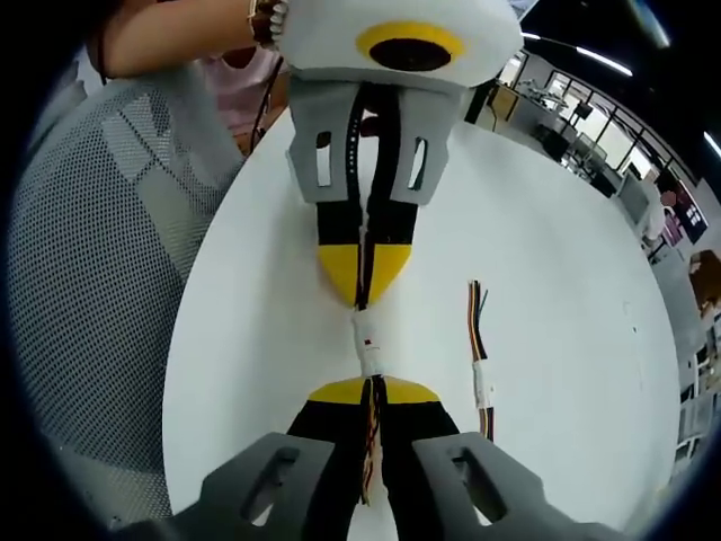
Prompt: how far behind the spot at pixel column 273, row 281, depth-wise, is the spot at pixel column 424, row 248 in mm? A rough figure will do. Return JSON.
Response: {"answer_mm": 36}

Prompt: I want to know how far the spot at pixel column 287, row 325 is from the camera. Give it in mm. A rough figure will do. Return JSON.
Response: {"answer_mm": 145}

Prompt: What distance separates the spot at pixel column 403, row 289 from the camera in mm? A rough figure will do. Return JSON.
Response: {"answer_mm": 172}

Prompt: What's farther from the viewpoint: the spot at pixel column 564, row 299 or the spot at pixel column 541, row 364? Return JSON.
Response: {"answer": "spot at pixel column 564, row 299"}

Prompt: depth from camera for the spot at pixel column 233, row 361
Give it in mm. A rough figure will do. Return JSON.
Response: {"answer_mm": 127}

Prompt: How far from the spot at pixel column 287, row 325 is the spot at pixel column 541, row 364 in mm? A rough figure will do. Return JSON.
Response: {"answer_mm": 204}

